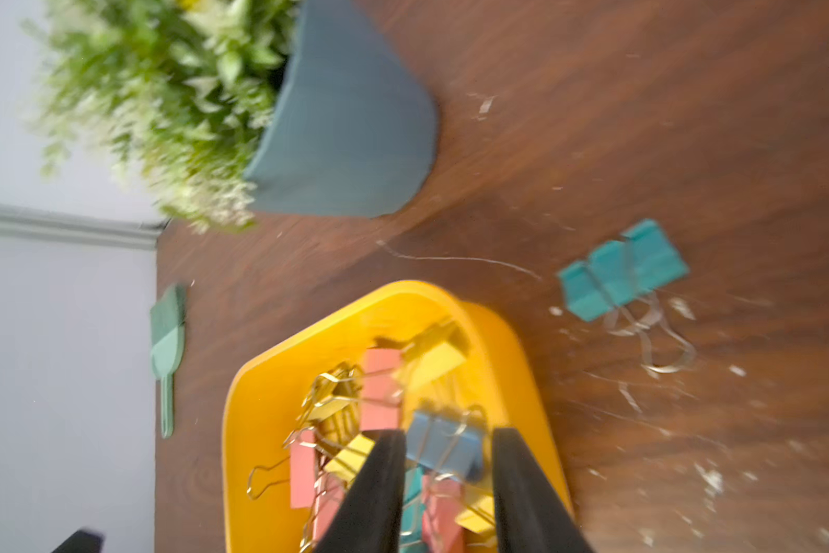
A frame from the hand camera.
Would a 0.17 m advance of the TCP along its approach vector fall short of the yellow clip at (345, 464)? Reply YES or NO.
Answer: NO
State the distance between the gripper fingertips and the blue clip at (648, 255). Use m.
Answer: 0.125
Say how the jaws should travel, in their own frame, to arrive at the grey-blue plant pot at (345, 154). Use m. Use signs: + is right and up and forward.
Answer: [-0.049, 0.047, 0.128]
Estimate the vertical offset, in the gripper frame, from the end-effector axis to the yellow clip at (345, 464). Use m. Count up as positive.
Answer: -0.158
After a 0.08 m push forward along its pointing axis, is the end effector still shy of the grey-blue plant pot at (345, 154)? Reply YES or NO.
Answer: YES
